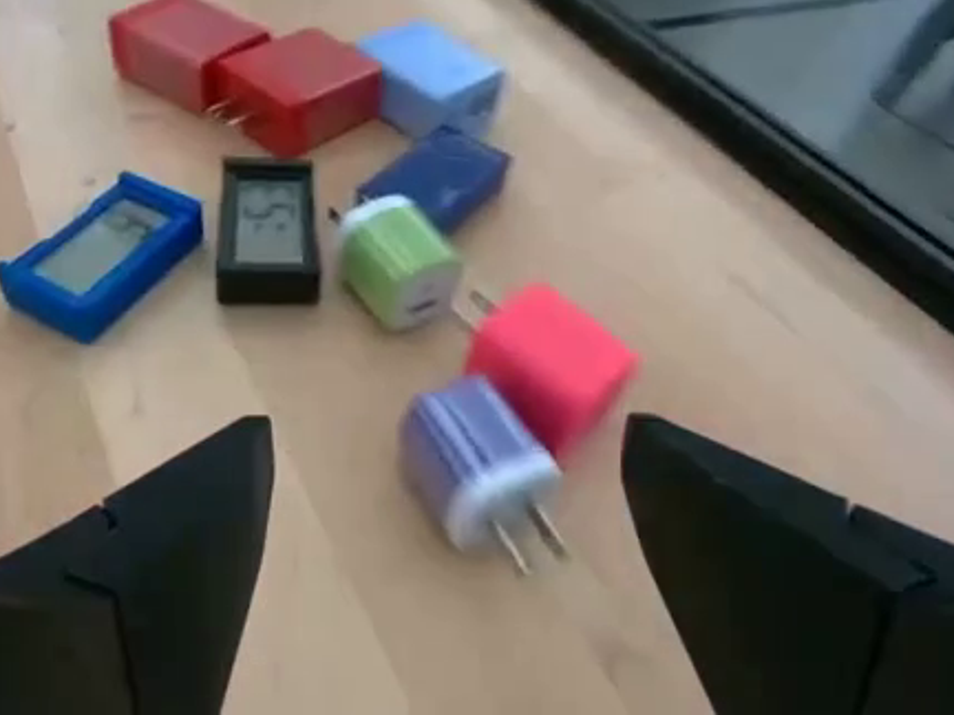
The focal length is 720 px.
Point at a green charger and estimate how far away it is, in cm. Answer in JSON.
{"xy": [400, 263], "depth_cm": 22.4}
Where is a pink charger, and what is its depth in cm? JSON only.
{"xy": [557, 365], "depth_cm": 19.6}
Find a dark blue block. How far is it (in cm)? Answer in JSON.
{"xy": [449, 173], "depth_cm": 27.5}
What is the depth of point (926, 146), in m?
2.08
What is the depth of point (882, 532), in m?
0.07
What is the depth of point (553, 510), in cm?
20.2
